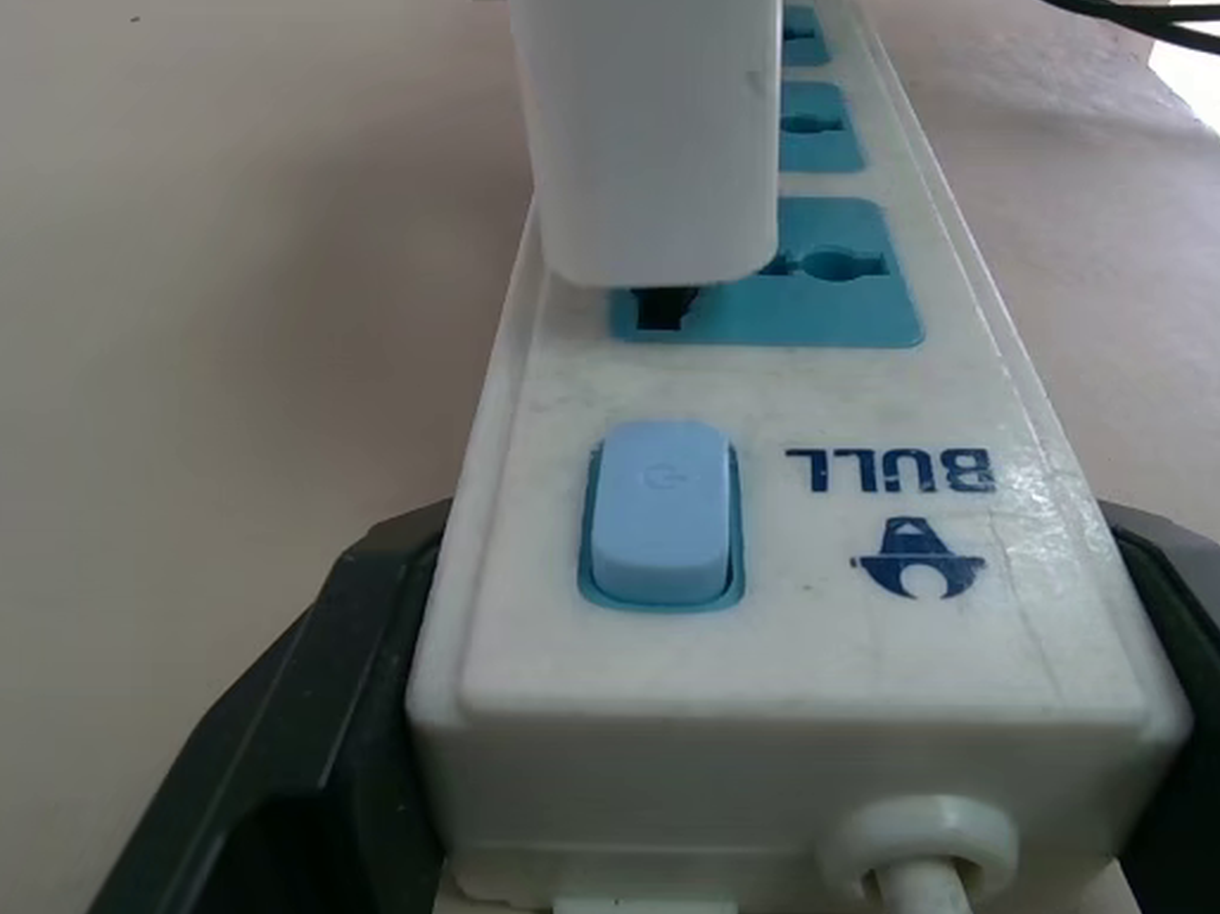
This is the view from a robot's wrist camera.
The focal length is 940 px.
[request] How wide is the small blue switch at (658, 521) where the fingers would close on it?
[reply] 1.1 cm
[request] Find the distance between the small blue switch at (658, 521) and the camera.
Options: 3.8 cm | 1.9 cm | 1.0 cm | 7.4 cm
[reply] 7.4 cm
